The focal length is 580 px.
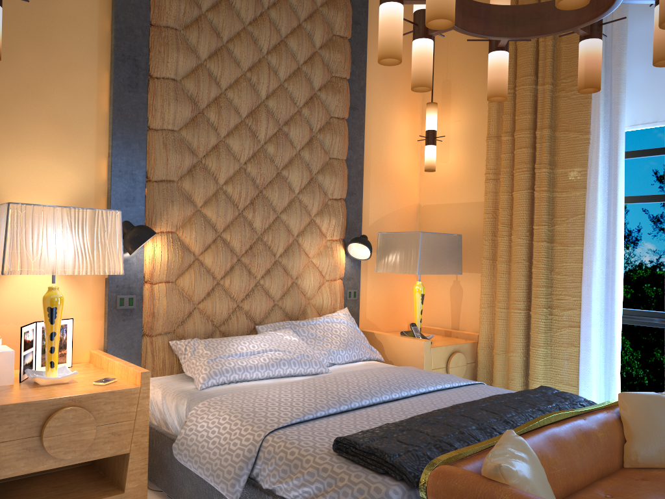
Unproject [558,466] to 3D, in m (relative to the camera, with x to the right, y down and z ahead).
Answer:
(0.83, 0.75, 2.11)

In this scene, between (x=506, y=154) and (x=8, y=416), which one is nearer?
(x=8, y=416)

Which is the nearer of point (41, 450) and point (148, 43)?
point (41, 450)

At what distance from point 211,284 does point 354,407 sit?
1.32m

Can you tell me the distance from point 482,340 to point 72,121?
2987 millimetres

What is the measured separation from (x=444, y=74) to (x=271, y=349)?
274 cm

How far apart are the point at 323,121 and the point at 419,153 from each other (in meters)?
1.14

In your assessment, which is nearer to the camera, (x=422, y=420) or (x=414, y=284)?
(x=422, y=420)

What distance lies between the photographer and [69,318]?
120 inches

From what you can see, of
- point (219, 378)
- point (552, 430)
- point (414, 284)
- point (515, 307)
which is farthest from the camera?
point (414, 284)

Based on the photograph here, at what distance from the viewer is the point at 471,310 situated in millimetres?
4455

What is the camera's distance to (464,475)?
5.58 ft

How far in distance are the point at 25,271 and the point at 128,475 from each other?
1.01 metres

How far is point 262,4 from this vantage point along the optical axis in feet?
12.2

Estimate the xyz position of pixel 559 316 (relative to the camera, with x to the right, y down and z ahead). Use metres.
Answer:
(1.48, 0.36, 3.76)

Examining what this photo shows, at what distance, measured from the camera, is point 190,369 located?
3136mm

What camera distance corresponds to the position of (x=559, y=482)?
82.2 inches

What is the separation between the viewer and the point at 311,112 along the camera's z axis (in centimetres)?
397

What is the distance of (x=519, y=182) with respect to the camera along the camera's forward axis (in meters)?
3.90

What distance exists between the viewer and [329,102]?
4.08 meters

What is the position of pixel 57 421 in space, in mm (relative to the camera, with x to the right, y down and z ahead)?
(-1123, 652, 2351)

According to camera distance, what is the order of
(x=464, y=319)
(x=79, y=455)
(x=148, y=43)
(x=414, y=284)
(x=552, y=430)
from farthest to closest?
(x=414, y=284) > (x=464, y=319) > (x=148, y=43) > (x=79, y=455) > (x=552, y=430)

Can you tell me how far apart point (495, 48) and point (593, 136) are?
146cm
